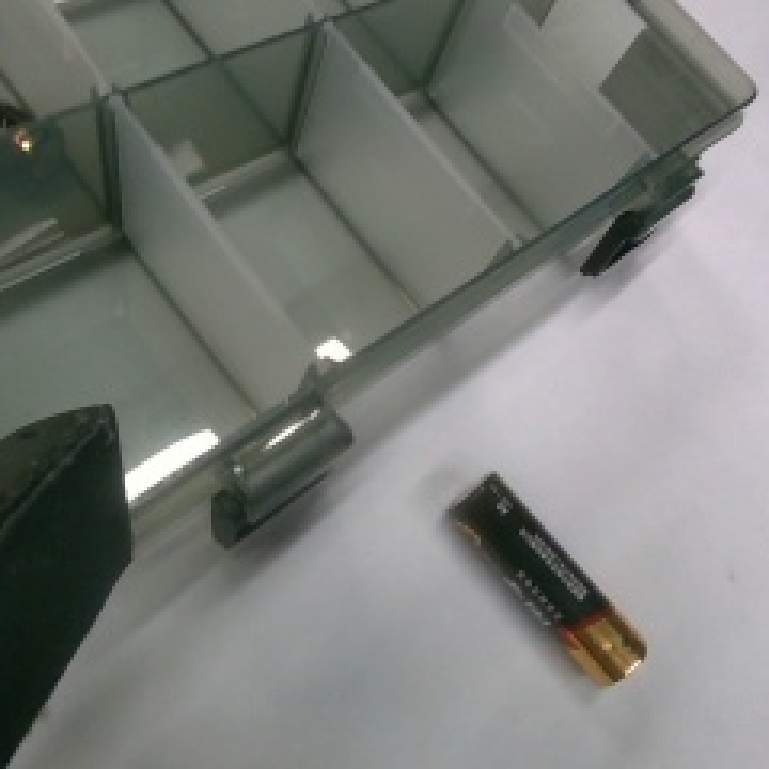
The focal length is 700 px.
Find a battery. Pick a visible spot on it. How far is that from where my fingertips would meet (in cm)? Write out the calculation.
Where the fingertips would meet: pixel (447, 431), depth ≈ 11.4 cm
Battery: pixel (546, 578), depth ≈ 14.4 cm
Ahead = object depth - fingertip depth = 14.4 - 11.4 = 3.0 cm
Right of the fingertips ≈ 2.3 cm
Down from the fingertips ≈ 3.3 cm
Straight-line distance = √(ahead² + right² + down²) = √(3.0² + 2.3² + 3.3²) = 5.0 cm
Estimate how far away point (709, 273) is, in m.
0.213
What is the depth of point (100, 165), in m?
0.134
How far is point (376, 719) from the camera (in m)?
0.138
